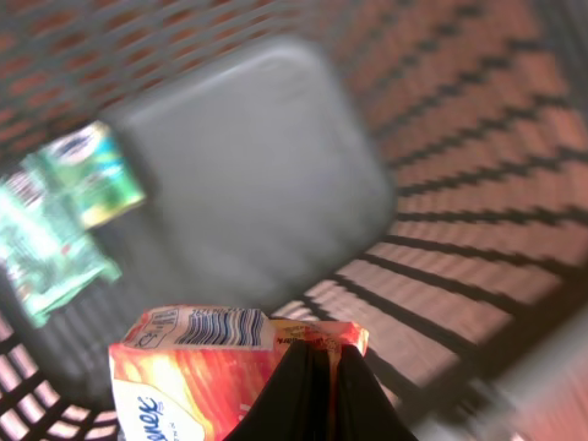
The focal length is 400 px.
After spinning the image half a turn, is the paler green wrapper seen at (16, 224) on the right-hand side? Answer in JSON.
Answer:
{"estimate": "yes"}
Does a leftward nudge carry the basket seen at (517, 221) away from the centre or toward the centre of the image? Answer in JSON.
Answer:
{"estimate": "toward the centre"}
